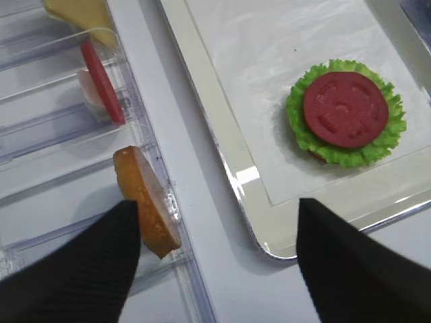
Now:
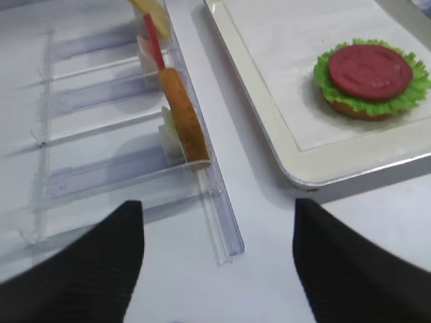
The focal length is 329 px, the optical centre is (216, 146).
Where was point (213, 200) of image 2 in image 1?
[186, 268]
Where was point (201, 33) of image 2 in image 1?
[155, 34]
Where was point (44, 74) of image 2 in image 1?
out of view
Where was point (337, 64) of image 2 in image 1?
[312, 102]
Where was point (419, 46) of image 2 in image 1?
[397, 59]
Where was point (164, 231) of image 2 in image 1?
[140, 307]
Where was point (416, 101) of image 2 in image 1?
[388, 149]
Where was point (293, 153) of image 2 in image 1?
[265, 207]
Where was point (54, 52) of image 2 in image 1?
out of view
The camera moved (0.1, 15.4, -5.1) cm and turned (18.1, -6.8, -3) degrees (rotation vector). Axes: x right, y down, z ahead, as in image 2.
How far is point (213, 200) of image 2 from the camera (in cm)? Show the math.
Same point in image 1: (186, 268)
Lens distortion: small
With the camera's turn undone = (186, 268) rotated by (-18.1, 6.8, 3) degrees = (213, 405)
Disparity in y = 405 - 200 = 205 px
Pixels from centre = 405 - 146 = 259 px
Depth = (focal length * move down - pixels from centre * move ahead) / disparity = (329 * 15.4 - 259 * (-5.1)) / 205 = (5066.6 - (-1320.9)) / 205 = 6387.5 / 205 = 31.2 cm
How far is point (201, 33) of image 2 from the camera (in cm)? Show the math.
Same point in image 1: (155, 34)
Lens distortion: small
With the camera's turn undone = (155, 34) rotated by (-18.1, 6.8, 3) degrees = (200, 141)
Disparity in y = 141 - 33 = 108 px
Pixels from centre = 141 - 146 = -5 px
Depth = (focal length * move down - pixels from centre * move ahead) / disparity = (329 * 15.4 - (-5) * (-5.1)) / 108 = (5066.6 - 25.5) / 108 = 5041.1 / 108 = 46.7 cm
